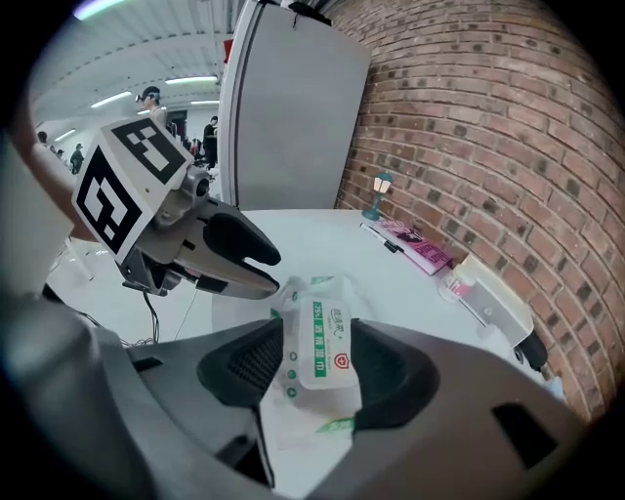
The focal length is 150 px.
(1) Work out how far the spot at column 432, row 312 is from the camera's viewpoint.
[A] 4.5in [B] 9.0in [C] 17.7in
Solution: [B] 9.0in
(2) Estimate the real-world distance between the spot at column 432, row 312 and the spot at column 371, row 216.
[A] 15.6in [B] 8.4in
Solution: [A] 15.6in
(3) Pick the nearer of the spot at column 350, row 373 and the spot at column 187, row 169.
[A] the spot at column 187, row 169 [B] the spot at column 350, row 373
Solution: [A] the spot at column 187, row 169
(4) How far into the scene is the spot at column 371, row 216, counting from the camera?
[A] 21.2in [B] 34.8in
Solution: [A] 21.2in
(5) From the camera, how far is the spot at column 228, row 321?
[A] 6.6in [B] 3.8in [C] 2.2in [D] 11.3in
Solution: [A] 6.6in
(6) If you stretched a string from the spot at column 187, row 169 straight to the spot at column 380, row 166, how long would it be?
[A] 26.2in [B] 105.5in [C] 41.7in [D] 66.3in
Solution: [A] 26.2in
